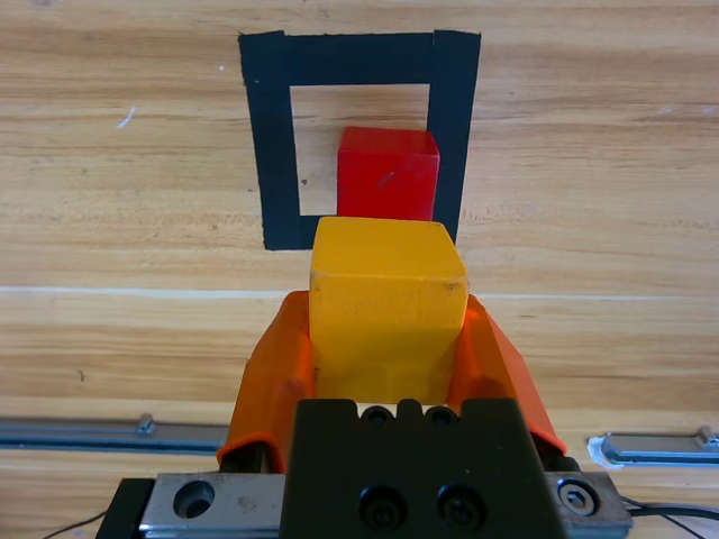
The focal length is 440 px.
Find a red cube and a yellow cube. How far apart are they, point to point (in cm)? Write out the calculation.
Red cube: pixel (388, 167), depth ≈ 17.2 cm
Yellow cube: pixel (388, 277), depth ≈ 11.0 cm
Offset across the image ≈ 4.3 cm
Depth offset = 17.2 - 11.0 = 6.2 cm
Total distance = √(offset across the image² + depth offset²) = √(4.3² + 6.2²) = 7.5 cm
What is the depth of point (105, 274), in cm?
25.1
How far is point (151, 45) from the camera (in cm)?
18.8
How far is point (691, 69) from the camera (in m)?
0.185
